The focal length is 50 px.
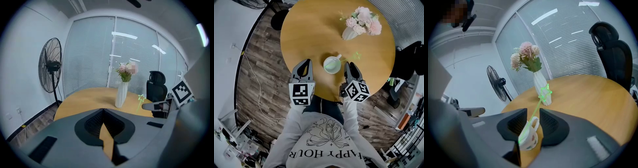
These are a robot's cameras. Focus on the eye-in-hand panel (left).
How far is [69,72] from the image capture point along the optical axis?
0.97m

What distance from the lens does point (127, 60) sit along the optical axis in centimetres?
83.2

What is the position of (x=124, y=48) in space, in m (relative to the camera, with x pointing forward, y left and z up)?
(0.781, -0.381, 0.666)

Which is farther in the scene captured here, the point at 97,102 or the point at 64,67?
the point at 64,67

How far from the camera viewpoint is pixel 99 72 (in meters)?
0.92

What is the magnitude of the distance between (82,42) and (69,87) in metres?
1.06

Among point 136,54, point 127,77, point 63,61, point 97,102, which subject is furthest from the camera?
point 63,61

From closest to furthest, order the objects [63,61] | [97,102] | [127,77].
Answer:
[127,77]
[97,102]
[63,61]

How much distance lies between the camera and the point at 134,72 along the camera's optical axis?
278 mm

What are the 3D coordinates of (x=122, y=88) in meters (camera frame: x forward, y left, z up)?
(0.329, -0.126, -0.031)

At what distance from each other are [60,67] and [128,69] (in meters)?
0.62

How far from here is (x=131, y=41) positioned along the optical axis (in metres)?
0.73

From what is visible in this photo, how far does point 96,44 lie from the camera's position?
2.627ft

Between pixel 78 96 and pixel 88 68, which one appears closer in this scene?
pixel 78 96

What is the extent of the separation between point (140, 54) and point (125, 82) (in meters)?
0.91

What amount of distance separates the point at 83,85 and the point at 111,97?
27.79 inches

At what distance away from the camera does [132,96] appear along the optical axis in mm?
614

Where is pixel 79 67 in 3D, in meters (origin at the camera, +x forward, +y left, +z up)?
(0.928, 0.521, 0.341)

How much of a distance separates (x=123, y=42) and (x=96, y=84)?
38.17 inches

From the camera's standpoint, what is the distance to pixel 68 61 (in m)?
0.92

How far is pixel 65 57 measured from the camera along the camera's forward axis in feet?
2.95

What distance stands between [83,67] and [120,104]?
935 mm
